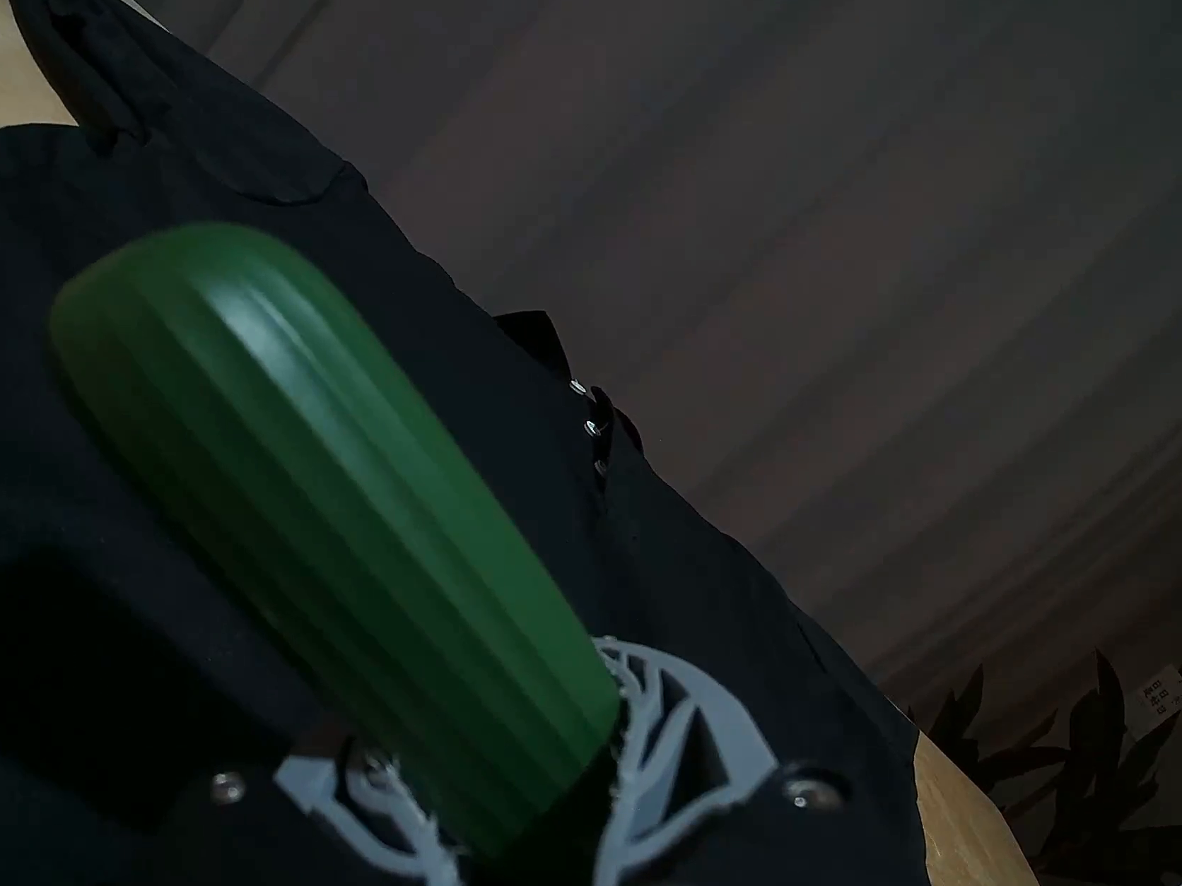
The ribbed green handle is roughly 29 millimetres across.
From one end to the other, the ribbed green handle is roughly 82 millimetres.
